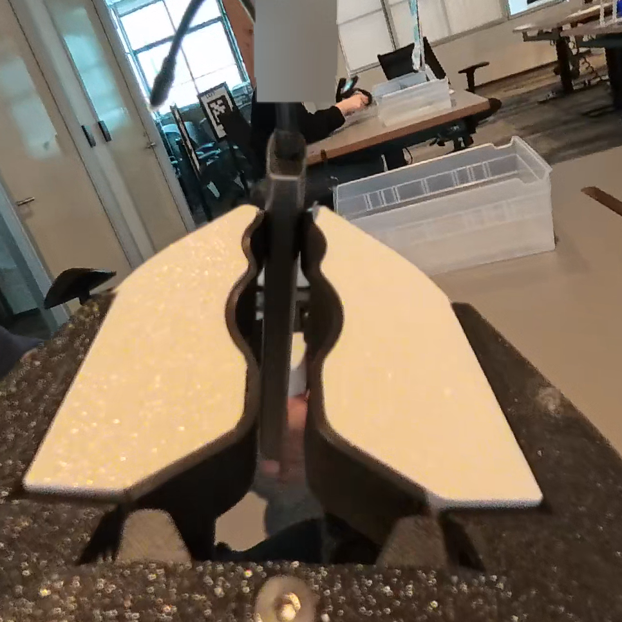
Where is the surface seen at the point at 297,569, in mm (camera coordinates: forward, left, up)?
(57, 2, -26)

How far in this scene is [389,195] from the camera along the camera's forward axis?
2.692ft

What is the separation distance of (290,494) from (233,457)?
1.192ft

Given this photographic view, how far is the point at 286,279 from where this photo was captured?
0.13 m

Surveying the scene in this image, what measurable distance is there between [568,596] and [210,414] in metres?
0.05

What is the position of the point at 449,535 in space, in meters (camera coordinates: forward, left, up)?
(0.067, -0.016, -0.026)

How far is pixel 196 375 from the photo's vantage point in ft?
0.26

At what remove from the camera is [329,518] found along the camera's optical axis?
364 millimetres

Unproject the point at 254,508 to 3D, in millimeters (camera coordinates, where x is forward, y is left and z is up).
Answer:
(419, 45, -148)

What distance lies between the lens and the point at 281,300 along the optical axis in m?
0.14

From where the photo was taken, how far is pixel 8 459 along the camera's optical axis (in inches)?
2.64

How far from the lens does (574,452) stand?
0.248 ft

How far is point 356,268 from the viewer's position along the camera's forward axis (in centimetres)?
10.5

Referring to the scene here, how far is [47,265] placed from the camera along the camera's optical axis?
262.2cm
